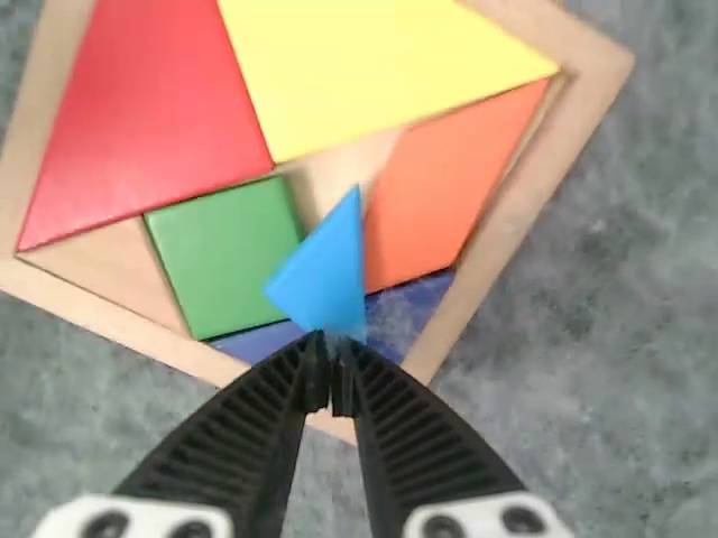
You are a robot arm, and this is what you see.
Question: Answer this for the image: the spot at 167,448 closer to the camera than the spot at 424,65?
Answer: Yep.

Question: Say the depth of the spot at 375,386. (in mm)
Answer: 111

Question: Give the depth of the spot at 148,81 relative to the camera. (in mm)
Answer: 116

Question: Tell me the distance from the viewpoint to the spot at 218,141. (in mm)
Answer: 120

